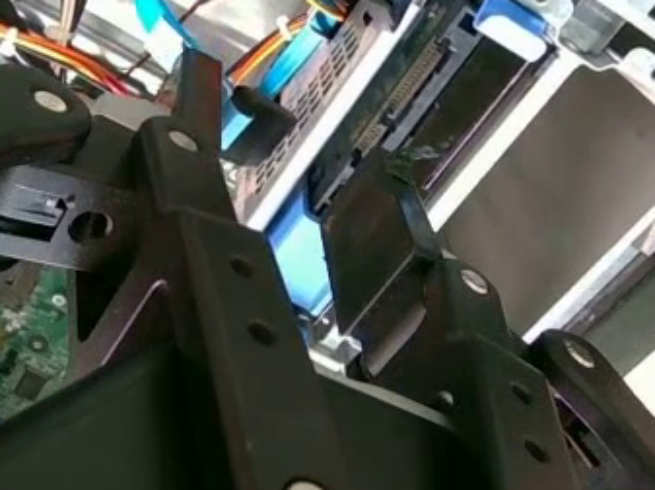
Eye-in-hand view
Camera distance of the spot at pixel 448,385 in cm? From where the picture was taken, the spot at pixel 448,385 is about 10.5 cm away.
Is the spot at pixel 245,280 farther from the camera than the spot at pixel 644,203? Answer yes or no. No.
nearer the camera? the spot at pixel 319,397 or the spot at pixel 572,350 Of the spot at pixel 572,350 and the spot at pixel 319,397, the one nearer the lens is the spot at pixel 319,397.
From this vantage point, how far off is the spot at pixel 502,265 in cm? From the lens, the spot at pixel 502,265 is about 29.7 cm away.
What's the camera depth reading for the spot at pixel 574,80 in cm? Measured from the camera, the spot at pixel 574,80 is 30.7 cm away.
